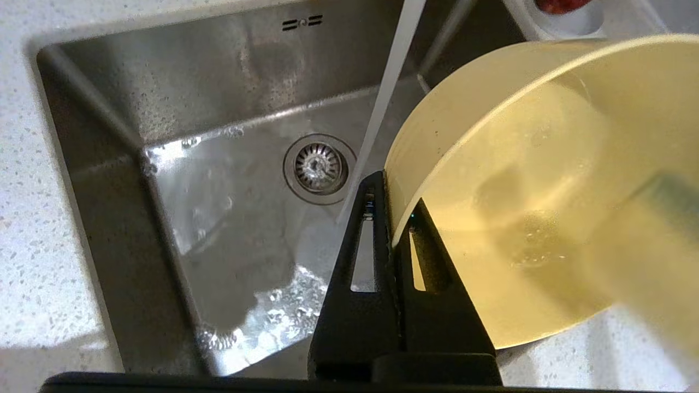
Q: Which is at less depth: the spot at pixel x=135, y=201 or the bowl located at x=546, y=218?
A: the bowl located at x=546, y=218
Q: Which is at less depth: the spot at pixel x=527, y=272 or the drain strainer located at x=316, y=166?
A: the spot at pixel x=527, y=272
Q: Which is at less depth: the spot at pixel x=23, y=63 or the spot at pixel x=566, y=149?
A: the spot at pixel x=566, y=149
